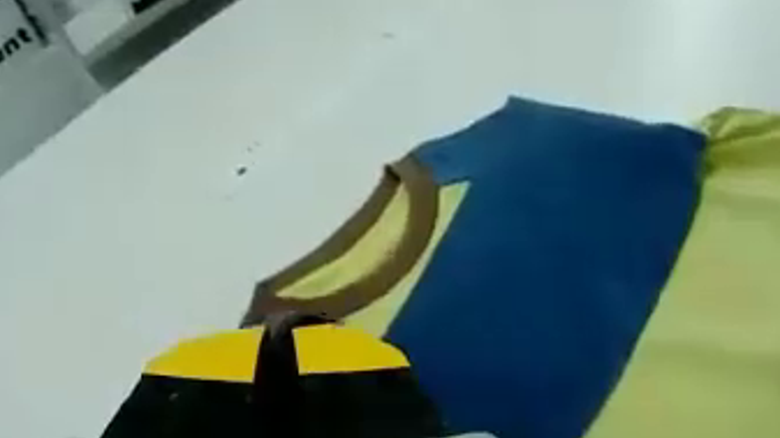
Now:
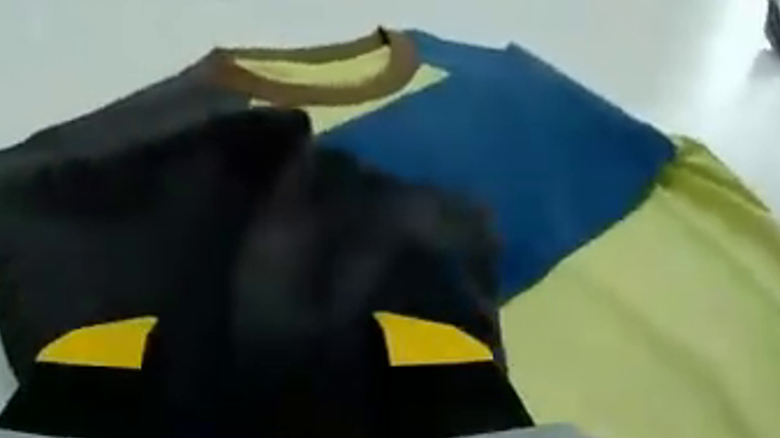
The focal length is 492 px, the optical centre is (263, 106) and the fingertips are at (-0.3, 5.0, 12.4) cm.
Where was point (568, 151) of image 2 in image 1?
[603, 203]
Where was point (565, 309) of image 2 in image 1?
[656, 395]
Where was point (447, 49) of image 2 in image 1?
[454, 150]
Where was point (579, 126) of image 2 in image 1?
[603, 162]
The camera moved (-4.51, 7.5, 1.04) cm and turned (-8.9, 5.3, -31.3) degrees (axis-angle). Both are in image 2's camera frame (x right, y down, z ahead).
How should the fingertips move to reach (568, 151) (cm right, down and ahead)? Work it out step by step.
Same point in image 1: (603, 203)
Lens distortion: too large to triangulate
Estimated depth ≈ 21.4 cm
Right of the camera ≈ 15.4 cm
Down from the camera ≈ 2.3 cm
Offset = (right, down, depth) - fingertips = (15.4, 2.3, 21.4) - (-0.3, 5.0, 12.4) = (15.7, -2.7, 9.0) cm
Would closing now pinch that exact spot? no
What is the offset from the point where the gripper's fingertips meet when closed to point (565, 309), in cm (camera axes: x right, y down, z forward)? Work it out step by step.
Same point in image 1: (656, 395)
Lens distortion: significant, but it mostly cancels in the depth
With the camera's turn undone = (656, 395) rotated by (8.9, -5.3, 31.3) degrees = (401, 416)
Disparity in x = 401 - 565 = -164 px
Pixels from centre = 401 - 263 = 138 px
Depth = (focal length * move right - pixels from centre * move ahead) / disparity = (492 * (-4.51) - 138 * 1.04) / (-164) = (-2218.92 - 143.52) / (-164) = -2362.44 / (-164) = 14.4 cm
Right of the camera ≈ 11.1 cm
Down from the camera ≈ 7.4 cm
Offset = (right, down, depth) - fingertips = (11.1, 7.4, 14.4) - (-0.3, 5.0, 12.4) = (11.4, 2.4, 2.0) cm
Would closing now pinch that exact spot? no
